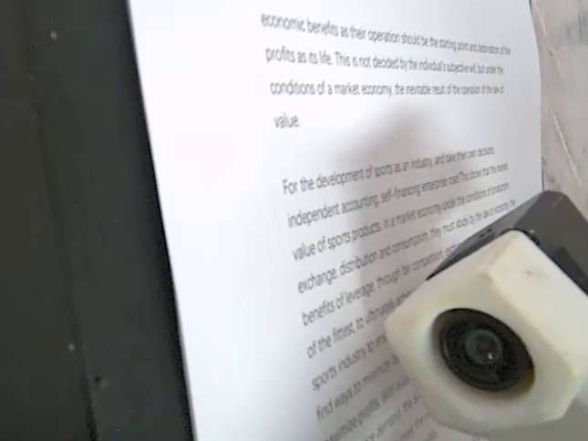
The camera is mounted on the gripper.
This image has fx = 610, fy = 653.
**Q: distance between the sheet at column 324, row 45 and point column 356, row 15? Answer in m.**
0.021

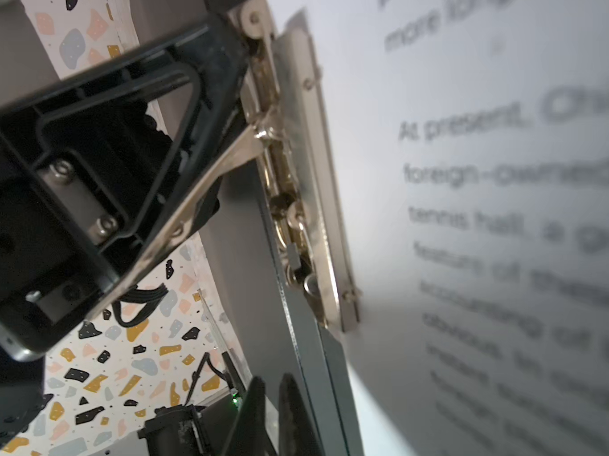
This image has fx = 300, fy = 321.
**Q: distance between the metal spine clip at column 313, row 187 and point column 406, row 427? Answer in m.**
0.060

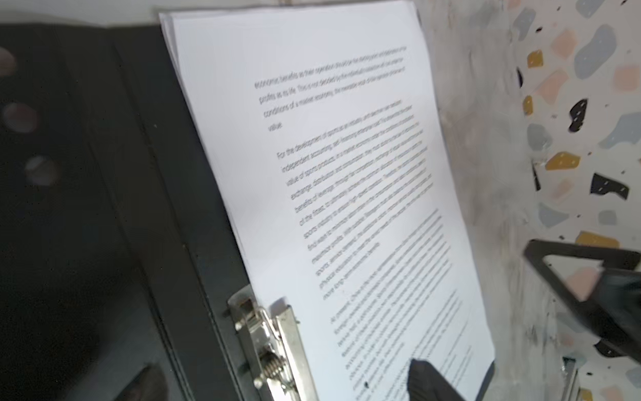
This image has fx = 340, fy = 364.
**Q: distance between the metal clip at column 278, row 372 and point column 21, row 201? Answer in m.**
0.117

